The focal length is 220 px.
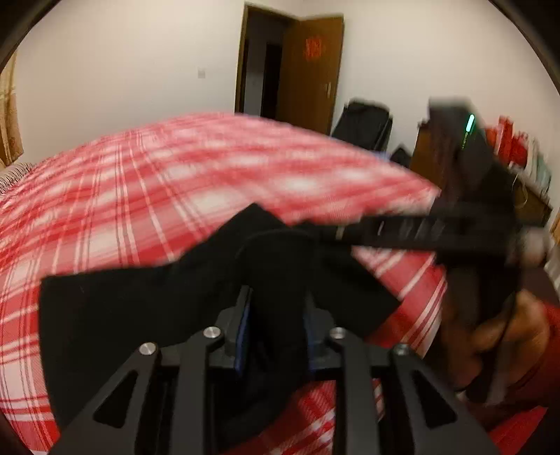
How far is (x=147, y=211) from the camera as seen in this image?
30.4 centimetres

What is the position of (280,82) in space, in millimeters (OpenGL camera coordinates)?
(107, 2301, -2543)

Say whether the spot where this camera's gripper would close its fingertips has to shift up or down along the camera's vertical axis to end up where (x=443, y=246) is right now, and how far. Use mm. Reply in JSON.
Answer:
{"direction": "up", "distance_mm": 31}

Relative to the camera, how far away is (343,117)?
82.61 inches

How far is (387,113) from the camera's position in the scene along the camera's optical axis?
5.587 feet

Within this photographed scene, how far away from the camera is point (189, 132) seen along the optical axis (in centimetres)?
77.8

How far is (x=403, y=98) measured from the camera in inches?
60.11

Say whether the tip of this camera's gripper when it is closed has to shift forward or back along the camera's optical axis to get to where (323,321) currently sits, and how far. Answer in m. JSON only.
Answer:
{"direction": "back", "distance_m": 0.046}

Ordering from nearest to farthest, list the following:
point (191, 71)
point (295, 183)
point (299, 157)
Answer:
1. point (295, 183)
2. point (299, 157)
3. point (191, 71)

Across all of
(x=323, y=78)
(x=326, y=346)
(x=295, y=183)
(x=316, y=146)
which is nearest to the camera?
(x=326, y=346)

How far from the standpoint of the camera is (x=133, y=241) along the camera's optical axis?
0.247 metres

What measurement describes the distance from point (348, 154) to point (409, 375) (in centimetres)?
76.7

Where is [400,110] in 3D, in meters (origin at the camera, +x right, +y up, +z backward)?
(1.298, 1.310, -1.610)

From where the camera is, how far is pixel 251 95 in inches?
145.35

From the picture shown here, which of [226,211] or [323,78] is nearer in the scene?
[226,211]

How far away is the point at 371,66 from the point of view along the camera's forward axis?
1583 millimetres

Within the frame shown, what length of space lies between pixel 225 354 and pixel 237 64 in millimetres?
2814

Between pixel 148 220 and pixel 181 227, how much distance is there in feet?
0.209

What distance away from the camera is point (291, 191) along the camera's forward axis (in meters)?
0.384

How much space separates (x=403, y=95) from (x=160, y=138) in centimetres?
220.5

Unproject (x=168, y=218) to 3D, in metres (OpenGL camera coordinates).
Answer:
(-0.157, 0.030, -0.291)

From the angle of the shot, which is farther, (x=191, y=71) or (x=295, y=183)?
(x=191, y=71)

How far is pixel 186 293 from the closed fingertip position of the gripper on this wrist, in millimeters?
71

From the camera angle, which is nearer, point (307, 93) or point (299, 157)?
point (299, 157)

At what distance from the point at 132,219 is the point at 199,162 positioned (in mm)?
244

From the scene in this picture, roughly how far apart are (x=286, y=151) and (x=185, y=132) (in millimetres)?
485

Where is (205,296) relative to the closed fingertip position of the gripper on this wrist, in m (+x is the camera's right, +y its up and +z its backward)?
(-0.051, -0.009, -0.022)
